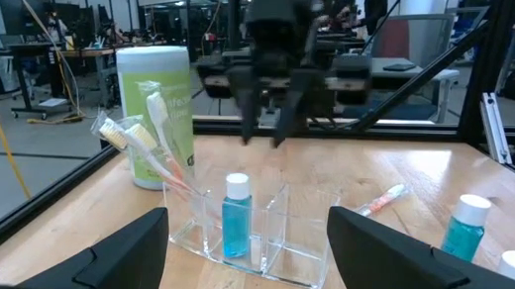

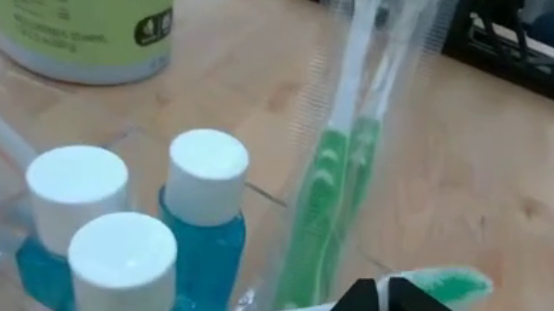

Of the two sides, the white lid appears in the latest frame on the left.
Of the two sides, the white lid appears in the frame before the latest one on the right.
